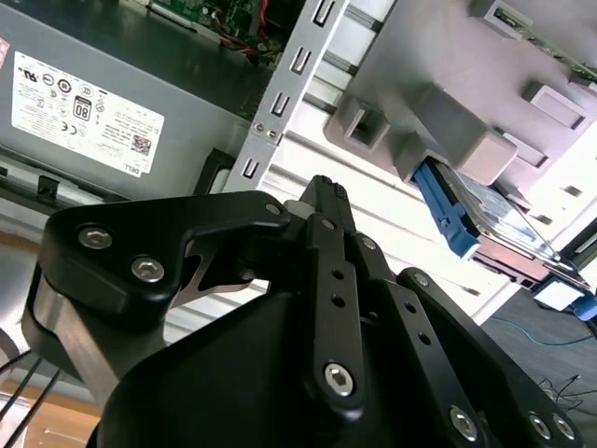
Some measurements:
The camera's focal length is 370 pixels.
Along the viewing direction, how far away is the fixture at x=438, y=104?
The camera is 11.7 inches from the fixture at x=438, y=104.
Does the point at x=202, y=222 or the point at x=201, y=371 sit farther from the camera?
Farther: the point at x=202, y=222
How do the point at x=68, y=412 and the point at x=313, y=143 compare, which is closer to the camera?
The point at x=313, y=143 is closer.
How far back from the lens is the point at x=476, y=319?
About 19.1 inches from the camera.
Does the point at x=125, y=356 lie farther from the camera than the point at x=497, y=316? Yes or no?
No
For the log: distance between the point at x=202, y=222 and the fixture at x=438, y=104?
Somewhere around 10.3 inches.
